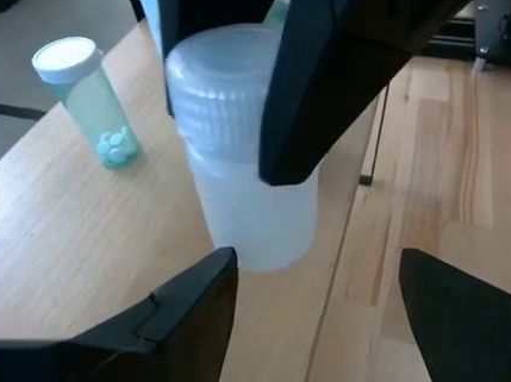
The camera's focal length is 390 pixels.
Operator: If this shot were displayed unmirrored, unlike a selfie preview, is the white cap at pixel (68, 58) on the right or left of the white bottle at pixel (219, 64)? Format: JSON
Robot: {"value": "left"}
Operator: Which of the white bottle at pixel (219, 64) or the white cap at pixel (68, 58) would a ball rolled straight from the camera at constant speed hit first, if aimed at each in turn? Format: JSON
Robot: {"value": "the white bottle"}
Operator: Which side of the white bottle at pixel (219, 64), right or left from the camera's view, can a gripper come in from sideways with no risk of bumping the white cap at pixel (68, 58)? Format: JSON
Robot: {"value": "right"}
